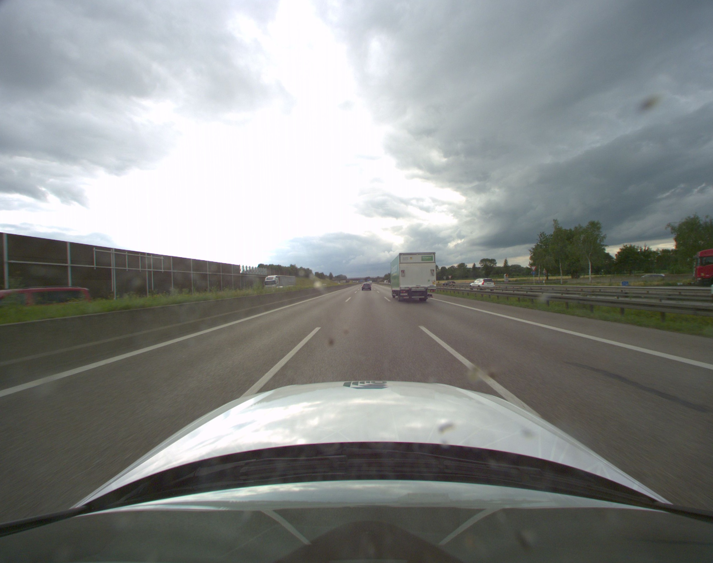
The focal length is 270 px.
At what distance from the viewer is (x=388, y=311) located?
13466mm

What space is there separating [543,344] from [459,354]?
220 cm

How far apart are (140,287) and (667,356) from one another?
4926 centimetres

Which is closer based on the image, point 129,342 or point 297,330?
point 129,342

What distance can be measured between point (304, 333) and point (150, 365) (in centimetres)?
369

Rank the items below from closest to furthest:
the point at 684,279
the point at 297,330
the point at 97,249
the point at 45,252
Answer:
the point at 297,330, the point at 45,252, the point at 97,249, the point at 684,279

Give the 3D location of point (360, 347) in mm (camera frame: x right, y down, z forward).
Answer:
(-19, 1555, 6253)

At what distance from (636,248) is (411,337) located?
74172mm

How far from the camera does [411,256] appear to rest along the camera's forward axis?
57.2 ft

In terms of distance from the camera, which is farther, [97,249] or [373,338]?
[97,249]

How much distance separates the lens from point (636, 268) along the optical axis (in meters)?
55.0

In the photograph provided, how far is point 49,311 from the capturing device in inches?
237

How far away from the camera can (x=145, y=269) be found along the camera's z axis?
38.3 metres

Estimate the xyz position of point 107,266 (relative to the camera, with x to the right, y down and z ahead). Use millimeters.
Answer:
(-31391, -1642, 32979)

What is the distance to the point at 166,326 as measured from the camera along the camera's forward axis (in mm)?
8000

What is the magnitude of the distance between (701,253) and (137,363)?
45.4 m

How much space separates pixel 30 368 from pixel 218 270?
194 feet

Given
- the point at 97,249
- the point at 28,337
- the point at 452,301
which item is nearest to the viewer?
the point at 28,337

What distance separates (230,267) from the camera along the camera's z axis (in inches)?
2474

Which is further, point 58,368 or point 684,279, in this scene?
point 684,279

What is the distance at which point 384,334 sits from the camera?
7755 millimetres

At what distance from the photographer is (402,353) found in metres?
5.60

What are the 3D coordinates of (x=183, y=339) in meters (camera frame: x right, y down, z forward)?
(-4.93, 1.64, 7.40)
